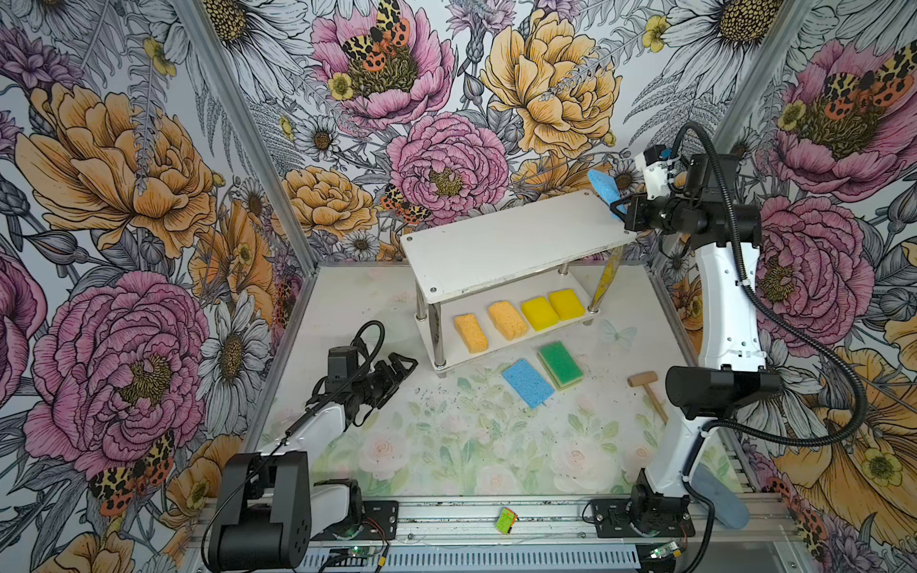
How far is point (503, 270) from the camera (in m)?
0.749
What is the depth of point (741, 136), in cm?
90.4
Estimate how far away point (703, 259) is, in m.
0.537
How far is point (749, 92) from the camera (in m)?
0.847
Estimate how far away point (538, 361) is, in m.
0.994
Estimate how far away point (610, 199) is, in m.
0.748
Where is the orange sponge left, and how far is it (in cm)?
(467, 325), 96.5 cm
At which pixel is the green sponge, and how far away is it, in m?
(563, 369), 0.941 m
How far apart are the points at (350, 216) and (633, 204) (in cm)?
83.3
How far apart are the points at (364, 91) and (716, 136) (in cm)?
90.3
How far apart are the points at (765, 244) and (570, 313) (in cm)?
46.8
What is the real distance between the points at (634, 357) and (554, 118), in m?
0.685
